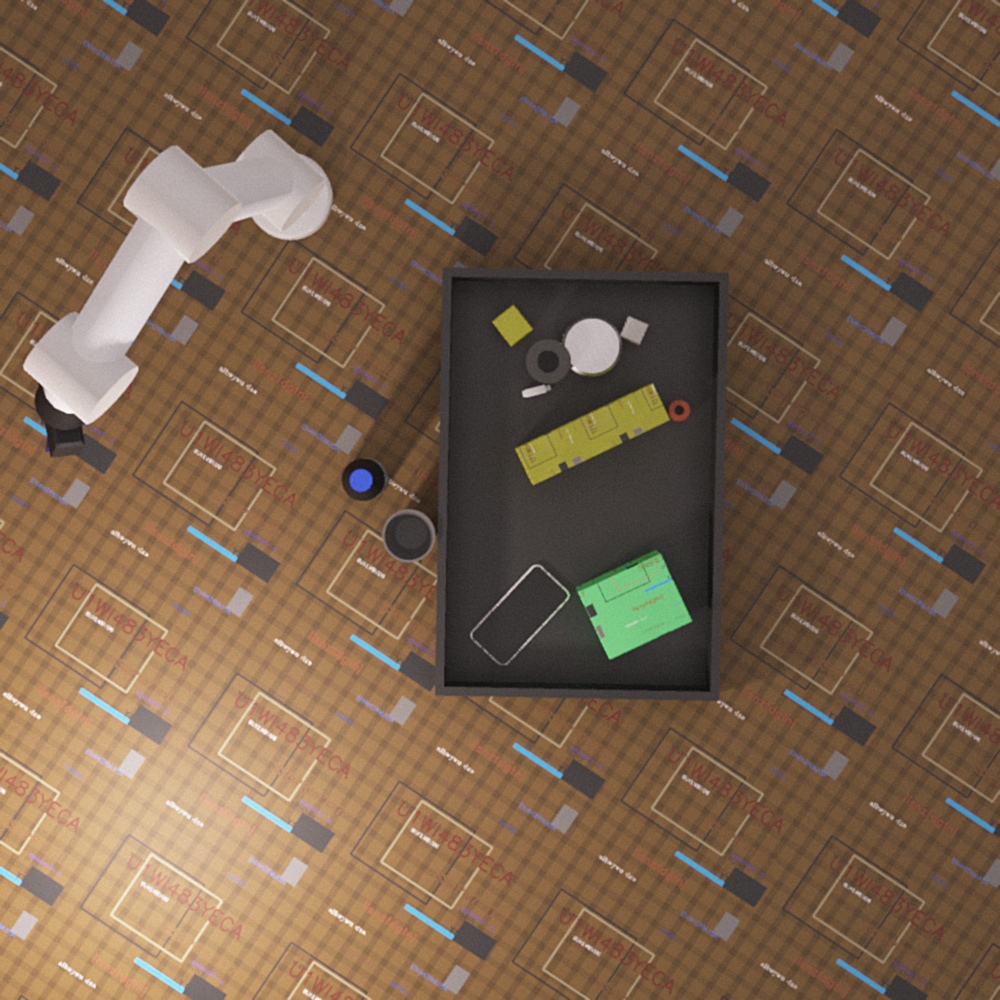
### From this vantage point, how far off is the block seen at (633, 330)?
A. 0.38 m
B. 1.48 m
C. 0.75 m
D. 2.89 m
D. 2.89 m

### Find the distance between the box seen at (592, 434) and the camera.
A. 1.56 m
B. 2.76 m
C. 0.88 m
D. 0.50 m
B. 2.76 m

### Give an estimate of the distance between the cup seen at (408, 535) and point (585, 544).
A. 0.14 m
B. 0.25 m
B. 0.25 m

